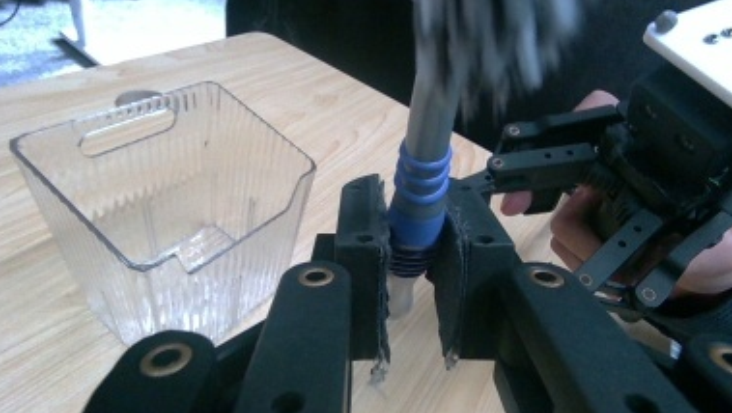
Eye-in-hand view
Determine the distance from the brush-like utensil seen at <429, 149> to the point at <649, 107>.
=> 0.132 m
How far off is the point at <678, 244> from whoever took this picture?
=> 0.170 m
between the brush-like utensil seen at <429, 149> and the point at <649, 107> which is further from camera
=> the point at <649, 107>
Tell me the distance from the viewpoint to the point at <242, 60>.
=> 0.533 m
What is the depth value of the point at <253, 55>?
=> 0.554 m
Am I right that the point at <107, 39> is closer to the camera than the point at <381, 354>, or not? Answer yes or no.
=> no
